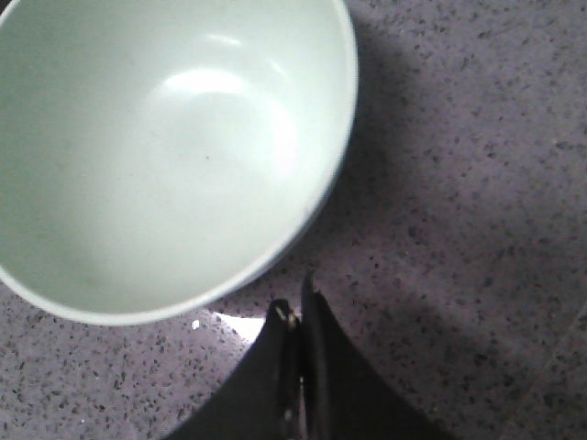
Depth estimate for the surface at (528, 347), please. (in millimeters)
147 mm, roughly.
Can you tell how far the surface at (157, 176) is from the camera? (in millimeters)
Roughly 187 mm from the viewpoint.
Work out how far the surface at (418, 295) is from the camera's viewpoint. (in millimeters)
Close to 158 mm.
